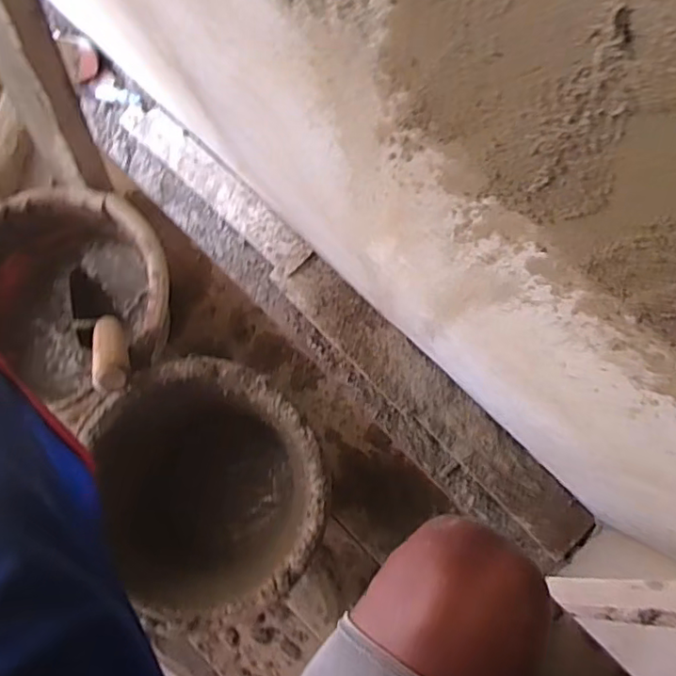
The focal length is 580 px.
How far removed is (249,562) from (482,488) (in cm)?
205.5

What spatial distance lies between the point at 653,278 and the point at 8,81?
0.659 metres

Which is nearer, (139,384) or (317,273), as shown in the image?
(139,384)

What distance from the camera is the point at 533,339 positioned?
43.77 inches

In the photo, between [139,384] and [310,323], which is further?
[310,323]

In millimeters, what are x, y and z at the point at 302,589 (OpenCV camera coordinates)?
(-43, 309, 706)

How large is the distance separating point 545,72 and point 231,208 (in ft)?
8.168

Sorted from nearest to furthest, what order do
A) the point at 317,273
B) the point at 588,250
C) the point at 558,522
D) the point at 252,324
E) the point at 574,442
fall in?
the point at 588,250, the point at 252,324, the point at 574,442, the point at 558,522, the point at 317,273

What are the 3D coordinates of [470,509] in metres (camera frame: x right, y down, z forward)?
(0.595, 0.773, 2.591)

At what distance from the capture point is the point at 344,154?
3.702 ft

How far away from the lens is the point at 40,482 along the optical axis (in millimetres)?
243

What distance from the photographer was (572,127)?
505mm

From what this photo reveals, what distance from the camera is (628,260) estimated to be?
603 millimetres

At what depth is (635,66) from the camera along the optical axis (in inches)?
15.72

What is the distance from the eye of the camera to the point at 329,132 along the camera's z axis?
1.077 meters

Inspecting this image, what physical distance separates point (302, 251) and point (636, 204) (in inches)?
89.73

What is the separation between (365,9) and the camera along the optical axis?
0.650m

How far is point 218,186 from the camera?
2.828 metres

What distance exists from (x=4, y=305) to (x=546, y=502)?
2329mm

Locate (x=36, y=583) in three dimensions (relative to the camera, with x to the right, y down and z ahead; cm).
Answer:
(-11.2, 9.1, 21.4)

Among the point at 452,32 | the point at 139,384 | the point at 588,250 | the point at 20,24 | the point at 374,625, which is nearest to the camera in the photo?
the point at 374,625

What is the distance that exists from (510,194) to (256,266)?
2.242 meters

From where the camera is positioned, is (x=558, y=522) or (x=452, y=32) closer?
(x=452, y=32)
